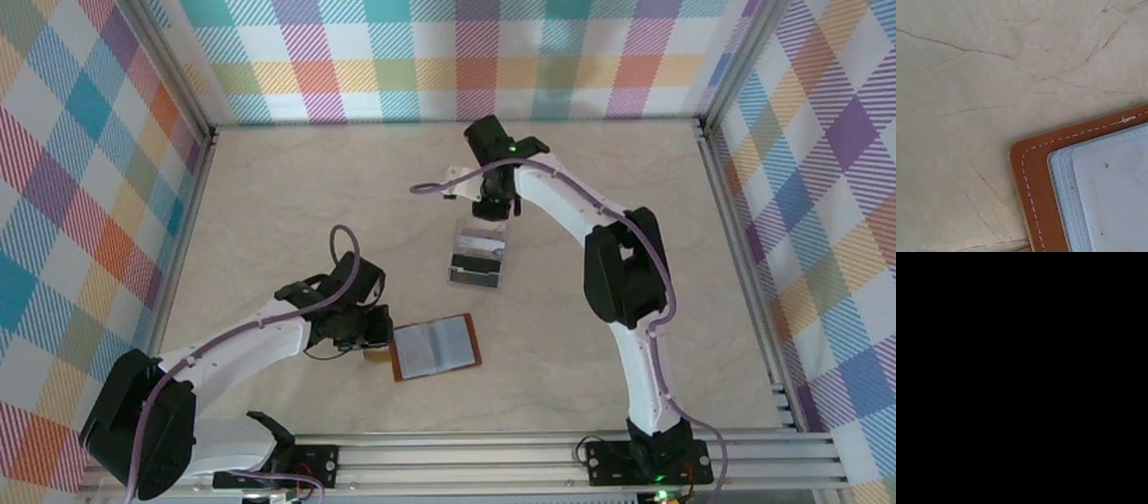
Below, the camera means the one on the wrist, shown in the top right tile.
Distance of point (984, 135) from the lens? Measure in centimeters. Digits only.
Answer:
12.6
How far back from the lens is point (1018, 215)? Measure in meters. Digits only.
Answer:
0.133
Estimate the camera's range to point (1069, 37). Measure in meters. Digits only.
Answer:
0.128
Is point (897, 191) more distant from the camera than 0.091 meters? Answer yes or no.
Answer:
yes
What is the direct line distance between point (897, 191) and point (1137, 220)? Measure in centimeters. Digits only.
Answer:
8.7
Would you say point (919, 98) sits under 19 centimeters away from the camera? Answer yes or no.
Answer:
yes
